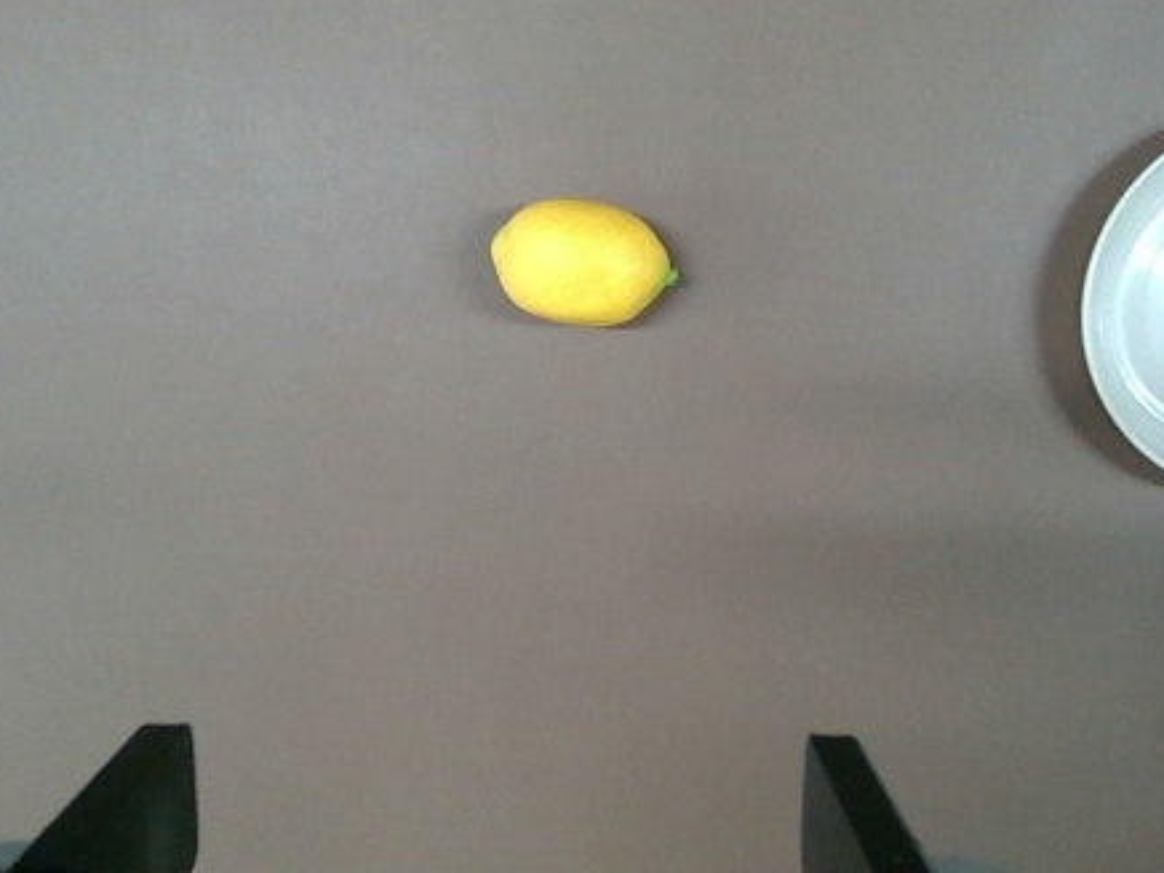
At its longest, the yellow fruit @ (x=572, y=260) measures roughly 0.09 m.
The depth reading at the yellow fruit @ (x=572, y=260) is 0.50 m.
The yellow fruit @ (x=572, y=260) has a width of 0.06 m.
